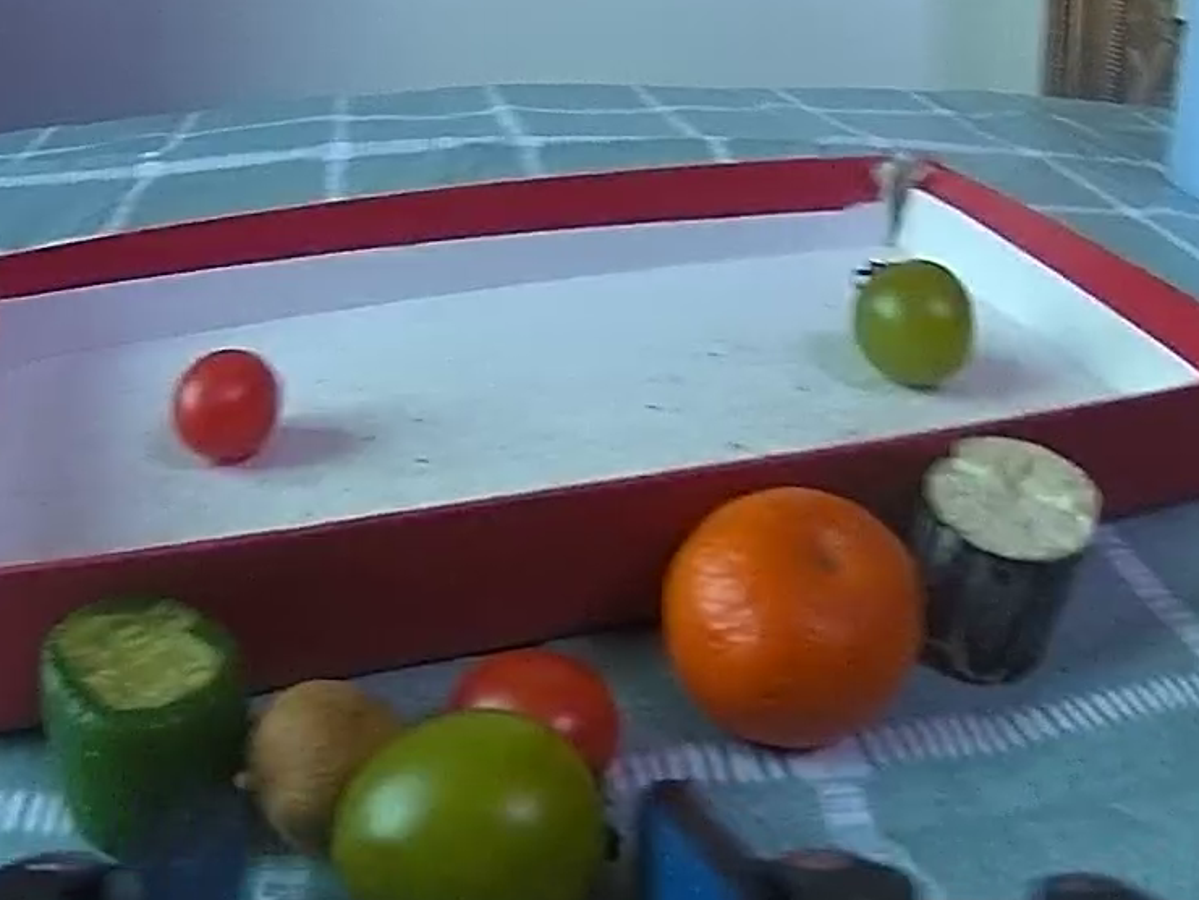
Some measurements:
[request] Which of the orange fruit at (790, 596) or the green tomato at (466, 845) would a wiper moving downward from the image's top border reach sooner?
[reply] the orange fruit
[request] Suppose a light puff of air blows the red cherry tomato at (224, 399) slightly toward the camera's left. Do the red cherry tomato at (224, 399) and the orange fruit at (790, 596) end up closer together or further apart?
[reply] further apart
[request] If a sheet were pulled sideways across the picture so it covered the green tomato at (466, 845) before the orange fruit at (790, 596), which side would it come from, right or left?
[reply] left
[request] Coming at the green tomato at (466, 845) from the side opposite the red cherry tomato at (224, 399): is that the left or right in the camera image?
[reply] right
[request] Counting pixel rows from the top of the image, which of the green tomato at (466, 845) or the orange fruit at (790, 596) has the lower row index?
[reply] the orange fruit
